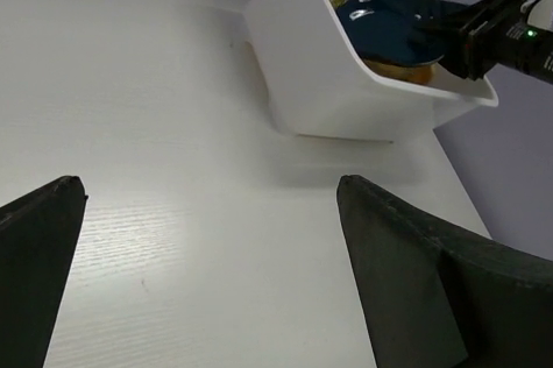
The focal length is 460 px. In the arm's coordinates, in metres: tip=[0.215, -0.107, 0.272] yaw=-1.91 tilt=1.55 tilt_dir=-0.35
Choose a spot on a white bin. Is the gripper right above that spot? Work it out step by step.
White bin: at (325, 93)
Where the gripper would land: (27, 348)
Offset right in the image ≈ 0.250 m
Offset up in the image ≈ 0.292 m
Image right, in the arm's axes = (cos(yaw), sin(yaw)) = (cos(-1.91), sin(-1.91)) = (-0.333, -0.943)
Image up, in the arm's axes = (-sin(yaw), cos(yaw)) = (0.943, -0.333)
Move = offset right · image right + offset up · image up = 0.250 · (-0.333, -0.943) + 0.292 · (0.943, -0.333) = (0.192, -0.333) m
Goal = tip + move = (0.215, -0.107) + (0.192, -0.333) = (0.407, -0.440) m
Distance to move = √(0.192² + (-0.333)²) = 0.384 m
Lined up (within 0.02 m)? 0.384 ≥ 0.02, so no
